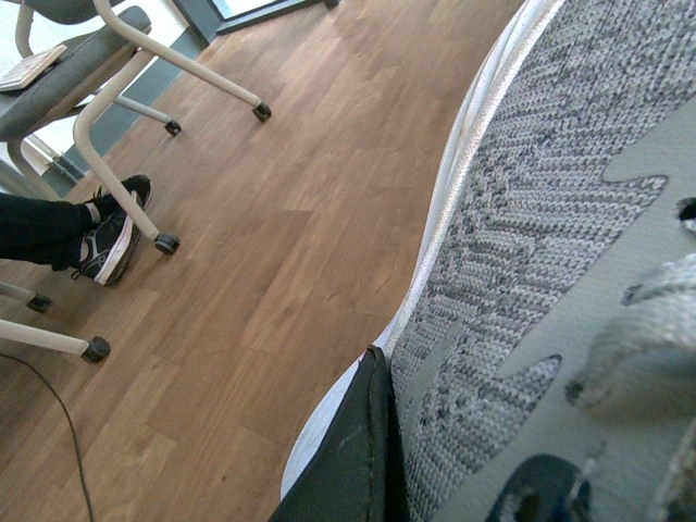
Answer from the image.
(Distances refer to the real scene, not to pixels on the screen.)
distance from pixel (x=536, y=135) to pixel (x=345, y=444) is roughly 7 cm
The camera is separated from pixel (x=561, y=91) by 8 cm.
Looking through the camera, pixel (x=536, y=135) is about 8 cm away.
The range from the camera to pixel (x=219, y=358) is 79 cm.
The depth of pixel (x=345, y=444) is 7 cm.
Relative to the camera, pixel (x=505, y=186) sits at a depth of 8 cm.
